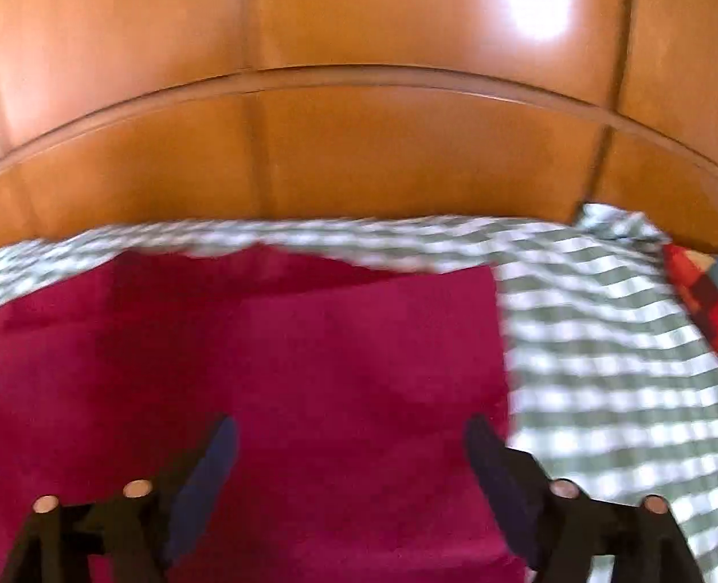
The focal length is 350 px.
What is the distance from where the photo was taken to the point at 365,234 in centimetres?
29.2

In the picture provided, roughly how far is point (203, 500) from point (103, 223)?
452 mm

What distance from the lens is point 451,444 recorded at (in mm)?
141

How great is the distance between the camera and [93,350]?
0.17 meters

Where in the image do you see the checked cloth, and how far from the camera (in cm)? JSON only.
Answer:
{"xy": [610, 380], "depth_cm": 18.3}

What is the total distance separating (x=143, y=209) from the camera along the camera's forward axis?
370 millimetres

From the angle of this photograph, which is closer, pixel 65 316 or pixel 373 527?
pixel 373 527

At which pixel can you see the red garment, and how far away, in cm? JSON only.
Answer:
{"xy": [295, 380], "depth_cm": 16.3}

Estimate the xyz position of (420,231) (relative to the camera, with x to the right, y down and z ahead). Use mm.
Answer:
(52, -52, 297)

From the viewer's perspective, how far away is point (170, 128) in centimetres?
31.0

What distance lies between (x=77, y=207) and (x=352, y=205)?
1.229 feet

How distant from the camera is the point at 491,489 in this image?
3.21 inches

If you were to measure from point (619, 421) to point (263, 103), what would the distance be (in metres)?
0.39

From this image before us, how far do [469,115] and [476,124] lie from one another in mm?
11

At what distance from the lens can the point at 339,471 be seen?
13.3 centimetres

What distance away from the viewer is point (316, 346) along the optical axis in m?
0.17

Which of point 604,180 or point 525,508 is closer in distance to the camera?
point 525,508

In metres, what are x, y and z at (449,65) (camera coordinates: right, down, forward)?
(0.082, -0.209, 0.268)

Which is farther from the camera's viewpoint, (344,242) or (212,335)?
(344,242)
